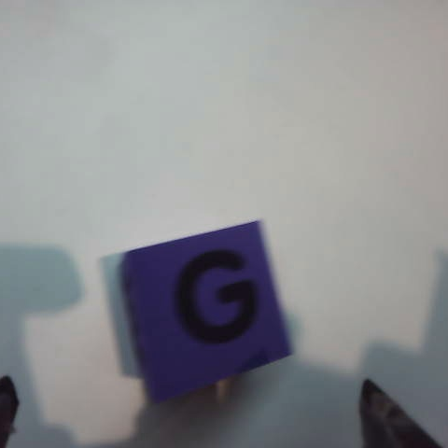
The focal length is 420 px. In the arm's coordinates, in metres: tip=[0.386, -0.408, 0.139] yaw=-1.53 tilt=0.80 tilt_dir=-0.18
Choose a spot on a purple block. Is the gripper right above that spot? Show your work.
Purple block: pixel (207, 322)
Where the gripper would land: (165, 378)
Offset right in the image ≈ 0.013 m
Offset up in the image ≈ 0.017 m
Image right, in the arm's axes = (cos(yaw), sin(yaw)) = (cos(-1.53), sin(-1.53)) = (0.041, -0.999)
Image up, in the arm's axes = (-sin(yaw), cos(yaw)) = (0.999, 0.041)
Move = offset right · image right + offset up · image up = 0.013 · (0.041, -0.999) + 0.017 · (0.999, 0.041) = (0.018, -0.012) m
New position = tip + move = (0.386, -0.408) + (0.018, -0.012) = (0.404, -0.420) m
Length of the move = √(0.018² + (-0.012)²) = 0.022 m
Lined up (within 0.02 m)? 0.022 ≥ 0.02, so no
